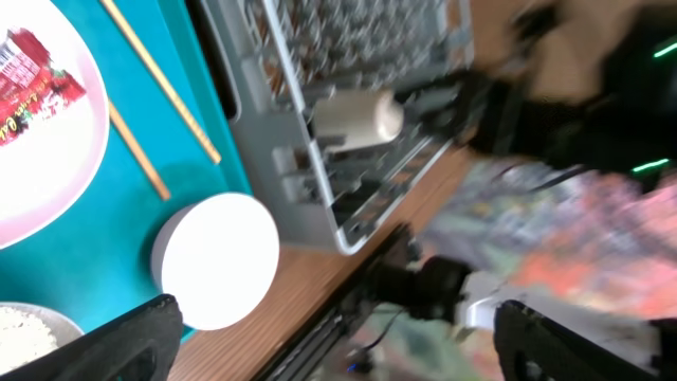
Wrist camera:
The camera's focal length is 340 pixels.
Looking at this photo, what's the depth of the surface at (x=560, y=116)? 26.8 centimeters
Need the farther of the surface at (x=270, y=237) and the surface at (x=322, y=55) from the camera. The surface at (x=322, y=55)
Compute the depth of the surface at (x=462, y=165) in camera coordinates. 93.0 centimeters
Which is nearer to us in this shot, the surface at (x=42, y=143) or the surface at (x=597, y=321)? The surface at (x=42, y=143)
Roughly how far is the surface at (x=87, y=69) from the surface at (x=42, y=143) in the actual scene? 6.0 centimeters
